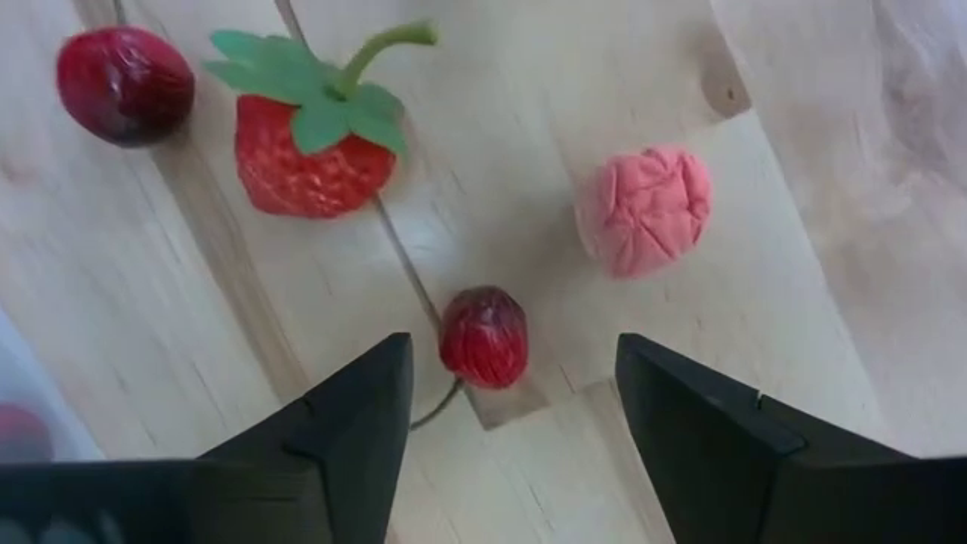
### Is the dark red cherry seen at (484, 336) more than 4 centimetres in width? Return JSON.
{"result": false}

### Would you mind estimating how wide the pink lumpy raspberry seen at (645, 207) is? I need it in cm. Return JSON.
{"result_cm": 2.6}

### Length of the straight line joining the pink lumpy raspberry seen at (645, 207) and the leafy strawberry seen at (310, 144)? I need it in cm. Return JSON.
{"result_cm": 6.1}

